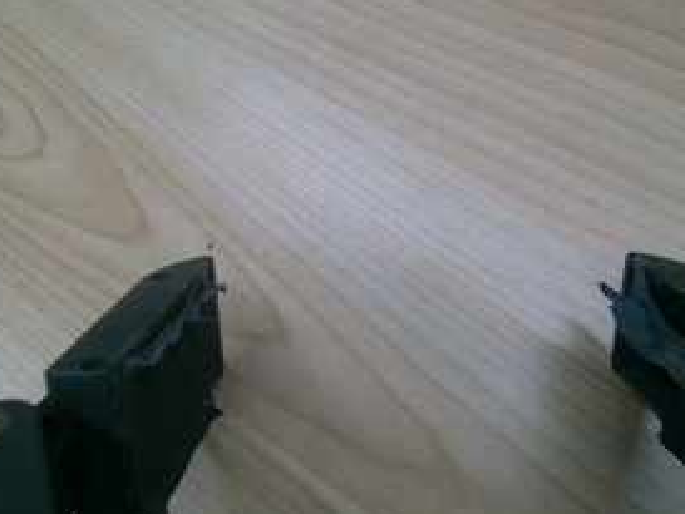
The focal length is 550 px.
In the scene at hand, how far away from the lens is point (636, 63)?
0.139 metres

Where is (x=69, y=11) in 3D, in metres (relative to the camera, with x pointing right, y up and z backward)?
(-0.077, 0.070, -0.156)

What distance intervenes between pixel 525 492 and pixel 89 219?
10.3 cm

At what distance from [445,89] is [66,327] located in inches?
4.01

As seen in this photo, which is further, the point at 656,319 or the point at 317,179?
the point at 317,179

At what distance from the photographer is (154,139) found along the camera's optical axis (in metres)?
0.132

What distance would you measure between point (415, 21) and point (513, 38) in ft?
0.090

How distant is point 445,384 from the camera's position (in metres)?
0.100

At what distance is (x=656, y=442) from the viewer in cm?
9.4

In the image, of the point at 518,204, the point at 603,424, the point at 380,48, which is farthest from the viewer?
the point at 380,48

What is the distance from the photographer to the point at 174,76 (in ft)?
0.466

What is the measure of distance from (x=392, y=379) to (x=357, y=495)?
0.067 feet

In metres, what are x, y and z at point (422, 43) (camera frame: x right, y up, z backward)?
(0.022, 0.058, -0.146)

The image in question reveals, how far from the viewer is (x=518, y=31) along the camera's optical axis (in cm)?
14.7

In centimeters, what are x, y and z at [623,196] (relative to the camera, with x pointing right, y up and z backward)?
(6.3, 1.4, -11.9)

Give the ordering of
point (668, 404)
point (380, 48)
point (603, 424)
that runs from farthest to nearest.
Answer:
point (380, 48) → point (603, 424) → point (668, 404)

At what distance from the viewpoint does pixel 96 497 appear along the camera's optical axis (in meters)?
0.064

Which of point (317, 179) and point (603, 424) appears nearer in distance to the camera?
point (603, 424)

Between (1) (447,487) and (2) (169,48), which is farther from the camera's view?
(2) (169,48)

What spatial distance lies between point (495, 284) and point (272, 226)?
1.91 inches

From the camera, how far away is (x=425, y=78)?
13.9cm

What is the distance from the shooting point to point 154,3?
0.156 metres
